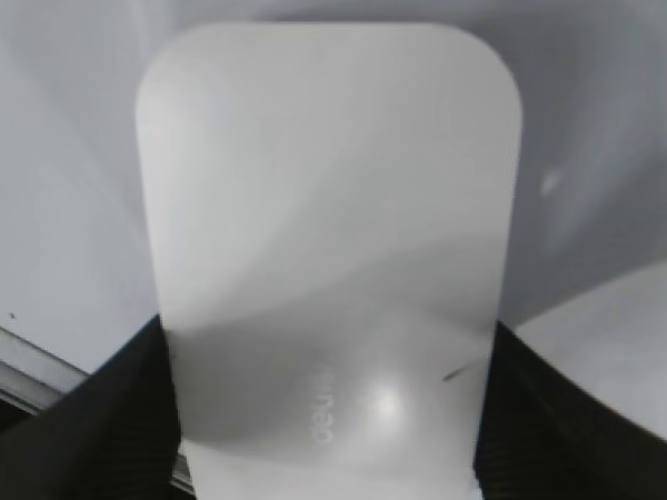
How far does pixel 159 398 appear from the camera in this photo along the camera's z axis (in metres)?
0.097

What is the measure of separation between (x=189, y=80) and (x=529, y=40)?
6.2 centimetres

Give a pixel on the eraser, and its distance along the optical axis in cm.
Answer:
(327, 230), 9.3 cm

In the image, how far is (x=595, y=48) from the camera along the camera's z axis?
10.1cm

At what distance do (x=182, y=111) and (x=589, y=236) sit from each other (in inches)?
3.50

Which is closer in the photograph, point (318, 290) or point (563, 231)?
point (318, 290)

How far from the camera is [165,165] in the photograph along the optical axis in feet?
0.295

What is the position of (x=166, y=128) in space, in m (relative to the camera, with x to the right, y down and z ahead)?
(-0.027, -0.020, 0.088)

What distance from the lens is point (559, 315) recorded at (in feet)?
0.432

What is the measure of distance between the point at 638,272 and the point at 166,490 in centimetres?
10.9

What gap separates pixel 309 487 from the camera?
0.385ft

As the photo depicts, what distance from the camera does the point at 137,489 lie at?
0.288ft

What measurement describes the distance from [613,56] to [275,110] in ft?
0.212

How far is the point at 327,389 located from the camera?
0.350 ft

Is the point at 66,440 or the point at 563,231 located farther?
the point at 563,231

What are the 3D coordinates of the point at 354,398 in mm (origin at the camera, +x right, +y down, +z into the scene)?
(4, 29, 107)

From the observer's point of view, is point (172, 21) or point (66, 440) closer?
point (66, 440)

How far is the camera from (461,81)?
8.2 centimetres
